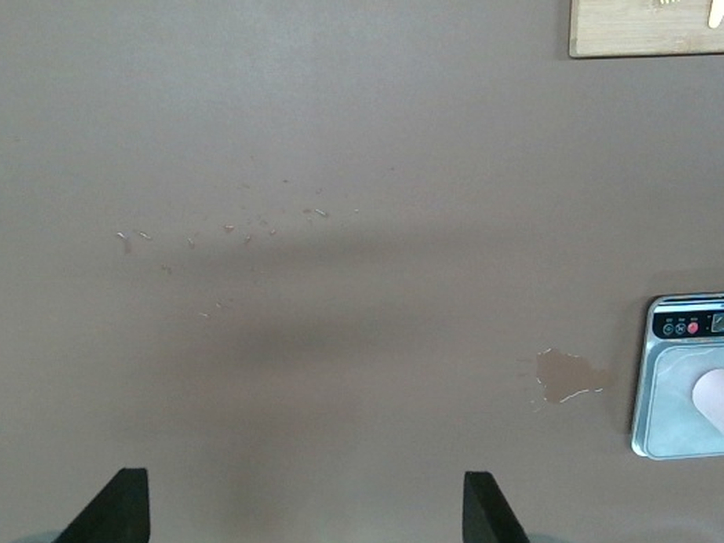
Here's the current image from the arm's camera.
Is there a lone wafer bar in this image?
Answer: No.
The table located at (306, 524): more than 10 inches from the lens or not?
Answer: Yes.
